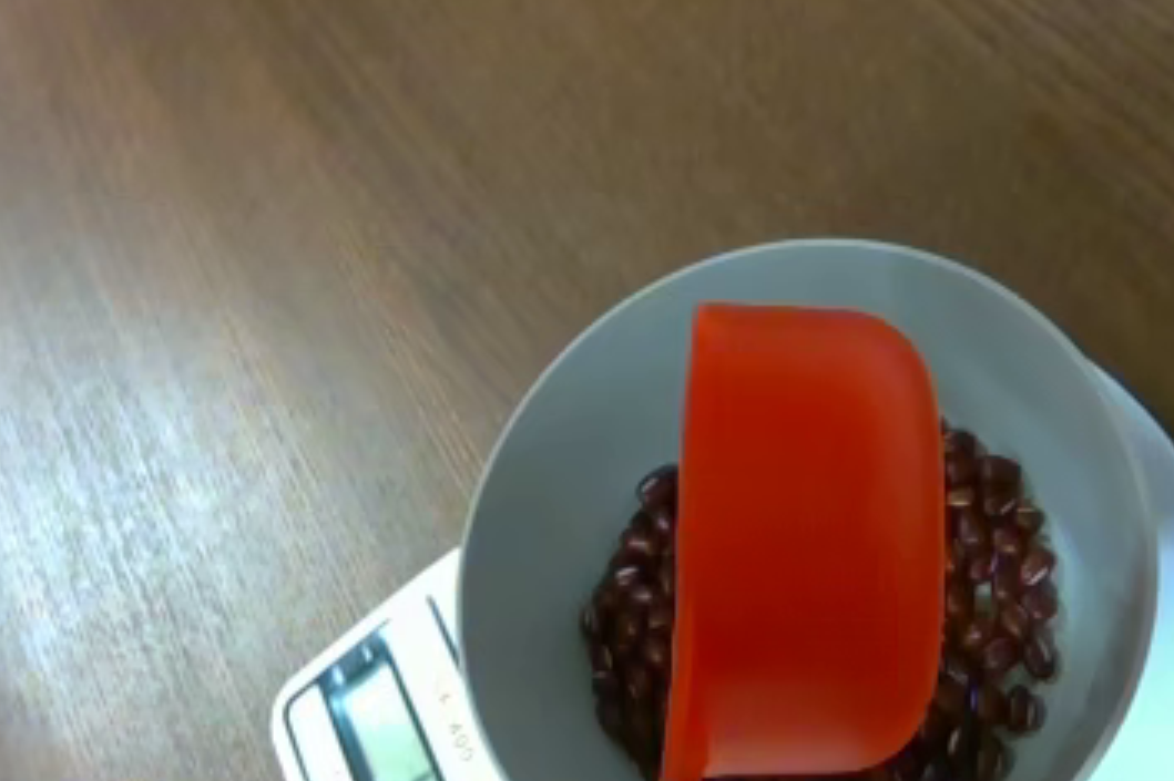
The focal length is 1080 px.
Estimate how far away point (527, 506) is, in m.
0.210
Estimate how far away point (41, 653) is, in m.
0.345
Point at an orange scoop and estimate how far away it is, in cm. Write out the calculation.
Pixel: (813, 427)
Opposite edges: (677, 566), (943, 581)
Size in the image = sqrt((943 - 677)^2 + (581 - 566)^2) = 266 px
True size: about 2.6 cm
Depth = focal length * true size / size in the image = 1080 * 2.6 / 266 = 10.6 cm
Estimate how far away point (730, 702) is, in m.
0.102
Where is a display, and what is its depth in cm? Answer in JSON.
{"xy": [400, 759], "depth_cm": 26.8}
